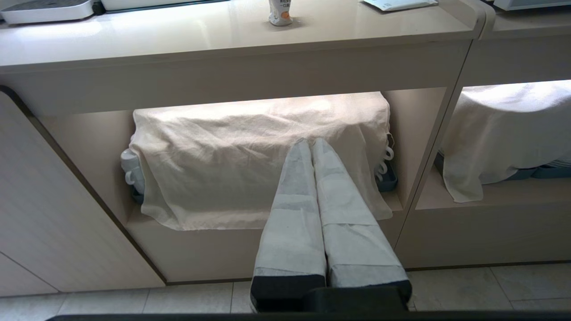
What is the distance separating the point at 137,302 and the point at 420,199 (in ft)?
3.526

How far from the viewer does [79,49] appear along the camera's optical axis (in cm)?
53.3

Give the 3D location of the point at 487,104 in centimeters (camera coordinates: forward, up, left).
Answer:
(76.2, 15.7, -52.8)

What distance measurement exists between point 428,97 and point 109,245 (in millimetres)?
982

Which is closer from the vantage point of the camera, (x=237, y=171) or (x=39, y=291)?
(x=237, y=171)

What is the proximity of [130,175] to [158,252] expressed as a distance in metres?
0.299

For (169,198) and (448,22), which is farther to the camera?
(169,198)

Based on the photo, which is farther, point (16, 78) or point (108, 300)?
point (108, 300)

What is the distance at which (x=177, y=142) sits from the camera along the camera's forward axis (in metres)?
0.818

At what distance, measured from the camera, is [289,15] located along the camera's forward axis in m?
0.537

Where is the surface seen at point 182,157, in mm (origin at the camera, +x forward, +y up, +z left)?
(813, 18, 292)

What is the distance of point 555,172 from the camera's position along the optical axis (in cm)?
87.7

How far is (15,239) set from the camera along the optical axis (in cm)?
87.1

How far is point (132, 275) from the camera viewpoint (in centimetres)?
103.1

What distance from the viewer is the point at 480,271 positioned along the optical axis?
43.36 inches

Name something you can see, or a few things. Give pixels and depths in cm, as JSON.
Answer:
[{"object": "cloth-covered shelf", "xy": [250, 165], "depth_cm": 81.1}]

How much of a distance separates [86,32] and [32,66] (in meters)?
0.152

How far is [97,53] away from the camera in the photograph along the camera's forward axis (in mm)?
511
